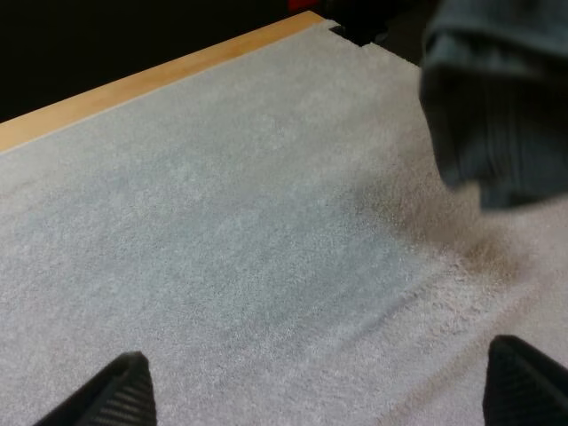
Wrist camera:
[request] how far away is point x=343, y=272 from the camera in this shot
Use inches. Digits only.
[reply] 19.5
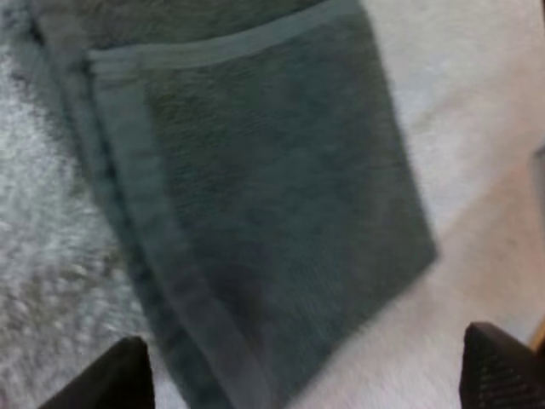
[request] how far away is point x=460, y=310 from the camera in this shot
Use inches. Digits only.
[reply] 11.8
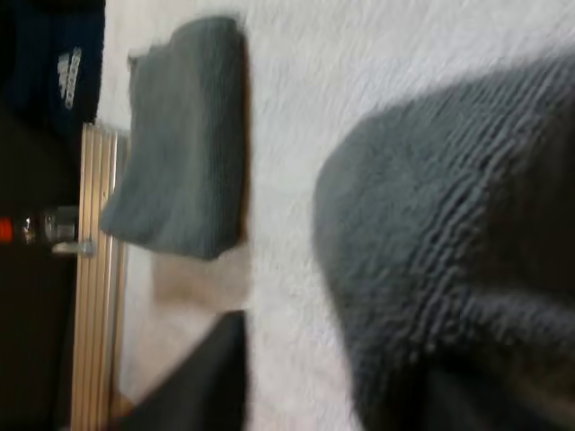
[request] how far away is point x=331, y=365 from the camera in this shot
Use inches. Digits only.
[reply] 11.6
